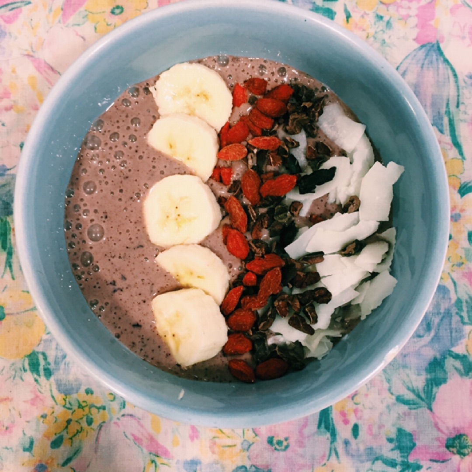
what is distance of the coconut flake at column 340, row 237 to the camera
I need it in millimeters. Just the number.
244
Distance, the banana slice at column 190, row 325 to the coconut flake at column 340, row 237, in millimeters? Just the number.
62
At what distance from the camera does the white coconut chip at column 312, row 231 appear, in millimeters? Just the number.
246
how far is it the white coconut chip at column 312, row 231 to the row of banana slices at column 188, row 211
I need it in millimeters. Just the number.
46
Pixel column 16, row 120 is less than 180 millimetres from camera, true? (Y/N)
N
How far does the camera sit from pixel column 144, row 328, in millimeters? Just the number.
253
How far away does the banana slice at column 190, row 325 sit from the point where this was shot, in millimeters? Just the number.
242
